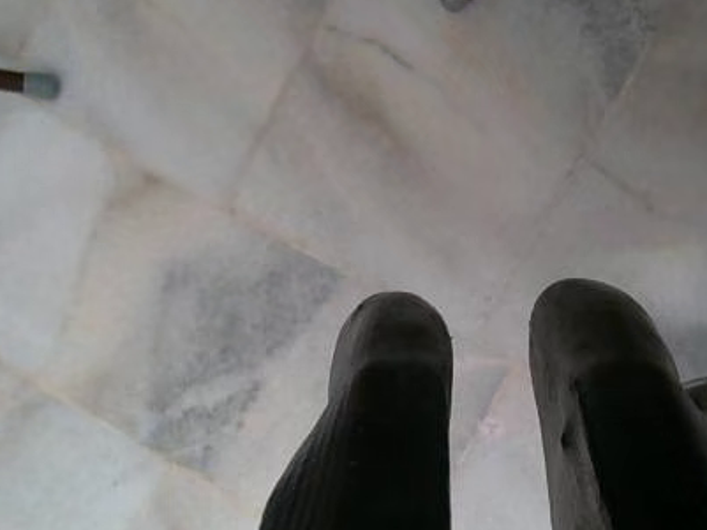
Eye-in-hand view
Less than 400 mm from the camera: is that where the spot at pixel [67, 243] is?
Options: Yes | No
No

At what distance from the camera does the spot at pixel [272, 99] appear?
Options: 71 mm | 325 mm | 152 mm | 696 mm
696 mm

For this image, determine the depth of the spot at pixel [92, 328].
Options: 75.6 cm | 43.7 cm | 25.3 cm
75.6 cm

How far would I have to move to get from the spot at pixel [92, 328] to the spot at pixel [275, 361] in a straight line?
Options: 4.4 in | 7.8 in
7.8 in

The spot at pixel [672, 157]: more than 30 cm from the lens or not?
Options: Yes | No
Yes

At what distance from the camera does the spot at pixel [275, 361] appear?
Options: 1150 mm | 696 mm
696 mm

